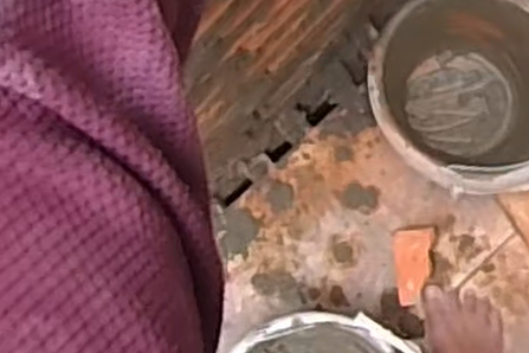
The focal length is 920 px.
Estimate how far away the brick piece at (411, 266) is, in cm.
125.8
